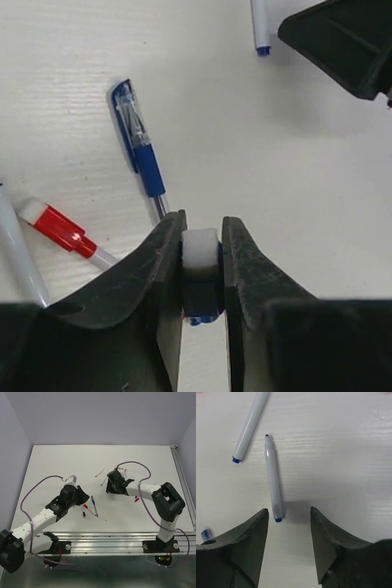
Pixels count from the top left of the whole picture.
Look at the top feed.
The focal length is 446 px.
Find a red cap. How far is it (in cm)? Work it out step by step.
Location: (56, 227)
Endpoints: (41, 215), (93, 253)
Size in the image = sqrt((93 - 41)^2 + (253 - 215)^2) = 64 px
Physical size: about 3.3 cm
Depth = focal length * physical size / size in the image = 446 * 3.3 / 64 = 23.0 cm
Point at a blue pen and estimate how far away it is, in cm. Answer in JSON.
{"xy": [138, 149], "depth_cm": 24.1}
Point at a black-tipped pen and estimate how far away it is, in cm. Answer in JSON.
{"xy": [15, 241], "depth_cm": 20.6}
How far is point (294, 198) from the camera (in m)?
0.318
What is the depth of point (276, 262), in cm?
31.0
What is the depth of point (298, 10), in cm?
31.4
